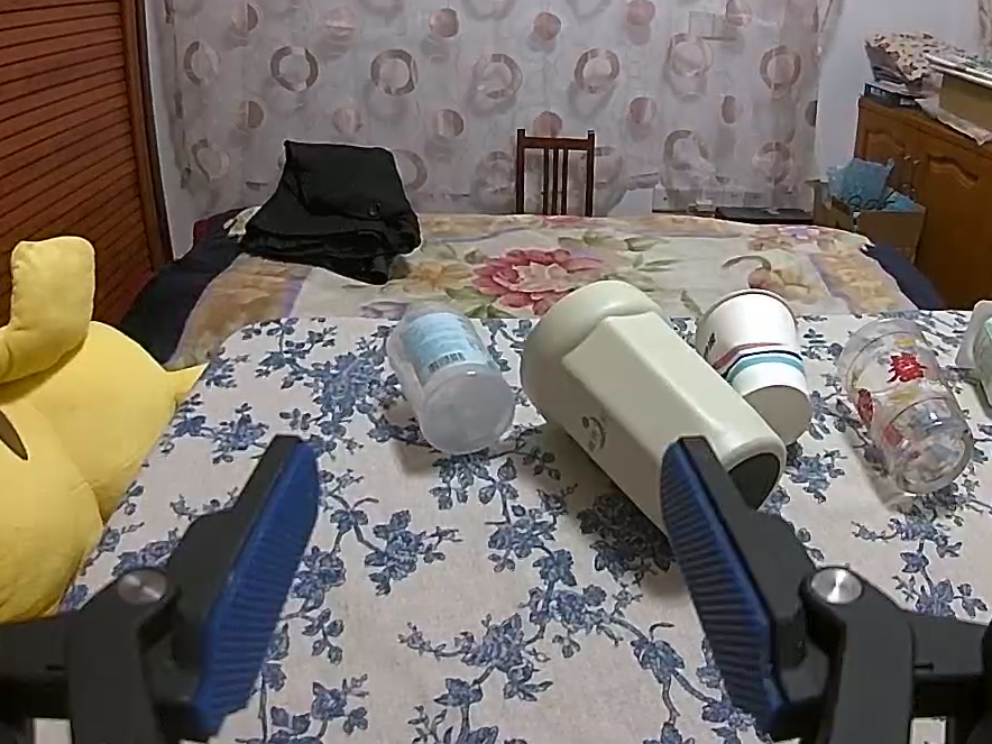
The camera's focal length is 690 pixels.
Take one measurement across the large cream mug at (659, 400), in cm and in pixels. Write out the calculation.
Actual span ≈ 7.3 cm
Endpoints: (596, 463), (702, 358)
Span in pixels = √((702 − 596)² + (463 − 358)²) = 149 px
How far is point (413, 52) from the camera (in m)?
2.06
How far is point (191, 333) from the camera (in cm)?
94.3
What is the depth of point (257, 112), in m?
2.11
